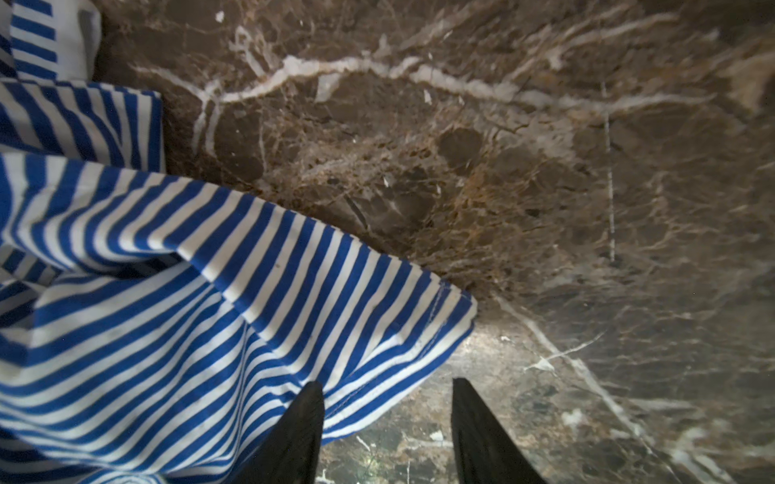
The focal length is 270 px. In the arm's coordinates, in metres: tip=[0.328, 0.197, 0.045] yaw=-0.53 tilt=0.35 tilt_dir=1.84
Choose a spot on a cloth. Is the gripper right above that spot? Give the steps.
Cloth: pixel (184, 299)
Spot straight below the gripper: (400, 359)
Error right in the image ≈ -0.080 m
Error up in the image ≈ 0.026 m
Image right, in the arm's axes = (cos(yaw), sin(yaw)) = (cos(-0.53), sin(-0.53)) = (0.863, -0.506)
Image up, in the arm's axes = (-sin(yaw), cos(yaw)) = (0.506, 0.863)
Move = error right * image right + error up * image up = -0.080 * (0.863, -0.506) + 0.026 * (0.506, 0.863) = (-0.056, 0.063) m
Goal = tip + move = (0.328, 0.197) + (-0.056, 0.063) = (0.272, 0.260) m
Distance to move = sqrt((-0.056)^2 + 0.063^2) = 0.084 m
Lined up (within 0.02 m)? 0.084 >= 0.02, so no
